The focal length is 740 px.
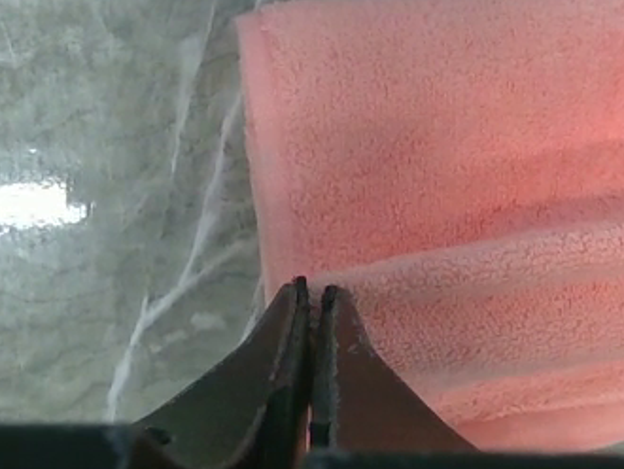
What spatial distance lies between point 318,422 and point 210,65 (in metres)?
0.12

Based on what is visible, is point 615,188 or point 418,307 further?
point 615,188

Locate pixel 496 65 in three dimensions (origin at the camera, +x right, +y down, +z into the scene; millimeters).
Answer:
(47, -43, 185)

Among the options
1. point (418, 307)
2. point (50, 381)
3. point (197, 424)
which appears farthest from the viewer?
point (50, 381)

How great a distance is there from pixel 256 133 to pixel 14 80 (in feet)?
0.19

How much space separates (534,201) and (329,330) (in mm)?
97

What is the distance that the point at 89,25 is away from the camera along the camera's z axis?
177 millimetres

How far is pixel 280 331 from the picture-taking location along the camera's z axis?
0.378 ft

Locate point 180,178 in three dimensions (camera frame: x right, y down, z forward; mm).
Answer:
(-34, -15, 194)

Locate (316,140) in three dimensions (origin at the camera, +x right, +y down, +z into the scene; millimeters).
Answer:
(1, -23, 180)

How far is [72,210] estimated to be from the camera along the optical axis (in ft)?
0.63

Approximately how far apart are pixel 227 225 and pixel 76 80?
53mm

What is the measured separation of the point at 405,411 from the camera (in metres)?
0.09

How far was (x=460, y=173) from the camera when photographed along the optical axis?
18.8cm

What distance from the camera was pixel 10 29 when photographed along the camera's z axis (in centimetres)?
17.4

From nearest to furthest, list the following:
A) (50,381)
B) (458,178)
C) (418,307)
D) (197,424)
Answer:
(197,424)
(418,307)
(458,178)
(50,381)

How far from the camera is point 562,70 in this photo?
0.19 meters

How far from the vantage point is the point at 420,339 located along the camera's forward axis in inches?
6.66

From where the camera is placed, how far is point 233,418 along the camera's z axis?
0.270 feet

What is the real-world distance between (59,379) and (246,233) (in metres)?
0.07

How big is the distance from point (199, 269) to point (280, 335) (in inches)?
3.72

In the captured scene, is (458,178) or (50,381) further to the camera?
(50,381)
